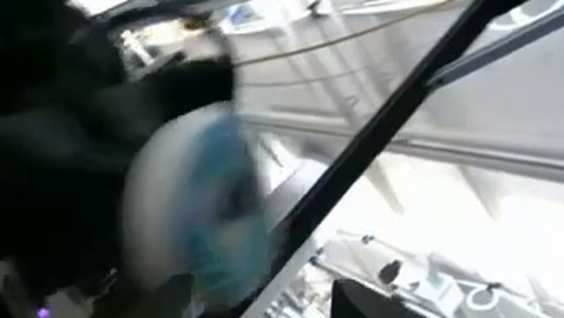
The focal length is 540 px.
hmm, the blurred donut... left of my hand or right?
Left.
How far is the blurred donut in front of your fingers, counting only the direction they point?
~1.6 cm.
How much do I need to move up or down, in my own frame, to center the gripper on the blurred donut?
Up by 1.4 cm.
